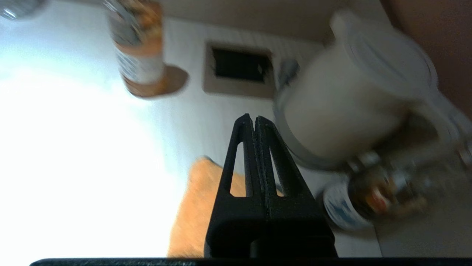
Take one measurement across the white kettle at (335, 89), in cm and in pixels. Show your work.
True size ≈ 22.9 cm
Edge pixels: (274, 104), (433, 66)
Size in pixels = √((433 − 274)² + (104 − 66)²) = 163 px
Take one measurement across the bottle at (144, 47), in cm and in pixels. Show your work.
True size ≈ 6.1 cm
Edge pixels: (116, 49), (162, 46)
Size in pixels = √((162 − 116)² + (49 − 46)²) = 46 px
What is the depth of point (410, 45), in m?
0.29
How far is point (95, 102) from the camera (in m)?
0.38
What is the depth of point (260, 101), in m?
0.44
